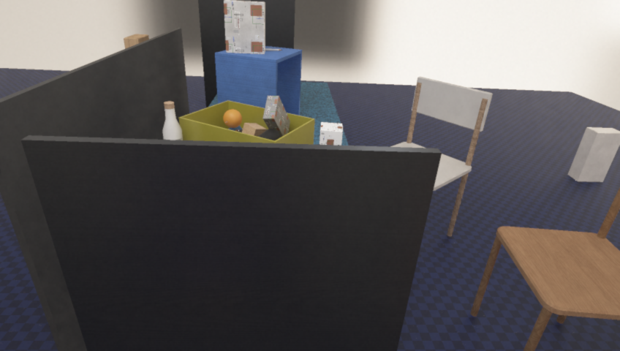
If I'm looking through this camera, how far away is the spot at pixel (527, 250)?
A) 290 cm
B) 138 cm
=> B
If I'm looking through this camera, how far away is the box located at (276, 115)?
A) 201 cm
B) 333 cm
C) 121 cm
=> C
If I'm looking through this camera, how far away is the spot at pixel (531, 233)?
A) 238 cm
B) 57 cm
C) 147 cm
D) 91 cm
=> C
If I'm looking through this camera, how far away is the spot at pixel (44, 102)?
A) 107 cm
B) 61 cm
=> A
